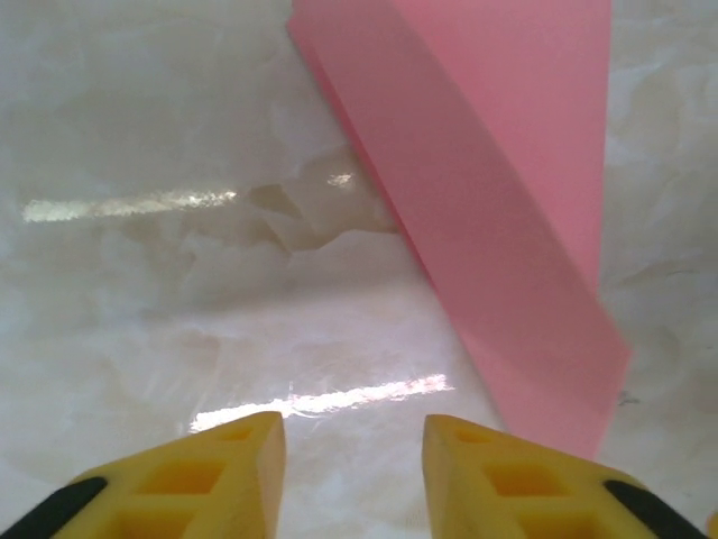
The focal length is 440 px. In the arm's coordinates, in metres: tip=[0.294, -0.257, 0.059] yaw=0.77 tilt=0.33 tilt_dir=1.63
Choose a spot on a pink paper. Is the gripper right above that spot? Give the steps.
Pink paper: at (502, 263)
Spot straight below the gripper: (322, 354)
Gap right in the picture ≈ 0.057 m
Gap up in the picture ≈ 0.027 m
Picture right, in the arm's axes = (cos(yaw), sin(yaw)) = (cos(0.77), sin(0.77)) = (0.718, 0.696)
Picture up, in the arm's axes = (-sin(yaw), cos(yaw)) = (-0.696, 0.718)
Move = gap right × picture right + gap up × picture up = 0.057 × (0.718, 0.696) + 0.027 × (-0.696, 0.718) = (0.022, 0.059) m
New position = tip + move = (0.294, -0.257) + (0.022, 0.059) = (0.316, -0.198) m
Distance to move = √(0.022² + 0.059²) = 0.063 m
Lined up (within 0.02 m)? 0.063 ≥ 0.02, so no
